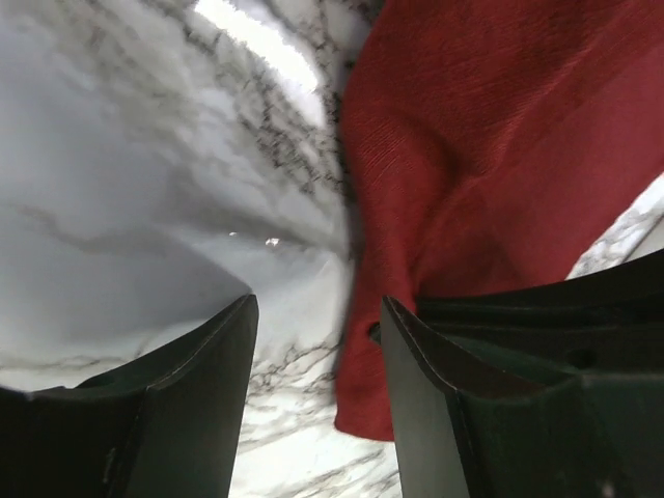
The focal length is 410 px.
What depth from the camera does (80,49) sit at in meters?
0.08

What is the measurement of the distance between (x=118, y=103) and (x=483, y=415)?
3.83 inches

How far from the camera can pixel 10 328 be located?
10.9 centimetres

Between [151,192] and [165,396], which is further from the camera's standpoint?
[151,192]

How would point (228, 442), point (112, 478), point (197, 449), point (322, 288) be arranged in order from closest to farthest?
point (112, 478) < point (197, 449) < point (228, 442) < point (322, 288)

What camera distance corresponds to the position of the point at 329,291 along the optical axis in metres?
0.17

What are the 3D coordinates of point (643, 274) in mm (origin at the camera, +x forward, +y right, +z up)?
(149, 114, -8)

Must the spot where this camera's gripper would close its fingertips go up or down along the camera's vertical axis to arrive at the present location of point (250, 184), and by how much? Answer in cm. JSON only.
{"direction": "up", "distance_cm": 4.0}

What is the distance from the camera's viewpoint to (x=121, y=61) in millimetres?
88

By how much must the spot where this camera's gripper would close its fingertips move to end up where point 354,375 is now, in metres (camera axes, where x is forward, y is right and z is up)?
(0.049, 0.016, -0.040)

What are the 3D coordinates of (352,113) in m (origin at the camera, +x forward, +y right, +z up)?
(0.123, 0.005, 0.042)

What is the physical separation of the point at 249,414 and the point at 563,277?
0.750ft

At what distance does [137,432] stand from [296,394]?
0.16m

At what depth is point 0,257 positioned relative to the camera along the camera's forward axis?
98 mm

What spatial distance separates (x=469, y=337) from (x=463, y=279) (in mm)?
64

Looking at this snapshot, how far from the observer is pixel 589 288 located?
0.16 m

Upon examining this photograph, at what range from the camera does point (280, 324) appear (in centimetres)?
16.9

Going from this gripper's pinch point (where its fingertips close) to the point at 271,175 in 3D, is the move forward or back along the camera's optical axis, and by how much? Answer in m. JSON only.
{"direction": "back", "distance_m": 0.023}

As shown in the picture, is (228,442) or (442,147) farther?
(442,147)

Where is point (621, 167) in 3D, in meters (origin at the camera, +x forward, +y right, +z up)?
(0.245, 0.175, 0.053)

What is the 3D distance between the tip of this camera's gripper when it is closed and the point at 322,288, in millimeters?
22

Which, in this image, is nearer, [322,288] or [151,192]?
[151,192]

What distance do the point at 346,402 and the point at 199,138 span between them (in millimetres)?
153

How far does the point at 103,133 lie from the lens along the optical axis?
9.4 centimetres

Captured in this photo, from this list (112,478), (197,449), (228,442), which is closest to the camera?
(112,478)

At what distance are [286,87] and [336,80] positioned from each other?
0.054 feet

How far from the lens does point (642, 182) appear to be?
0.888 feet
